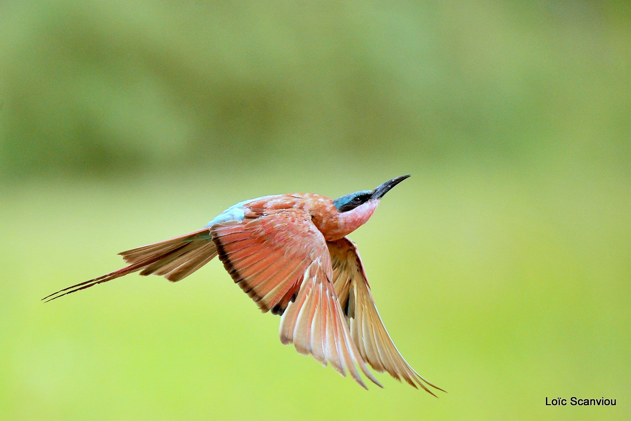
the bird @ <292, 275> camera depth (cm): 58
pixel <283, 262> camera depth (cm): 58
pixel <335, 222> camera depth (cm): 60
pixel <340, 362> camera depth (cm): 53
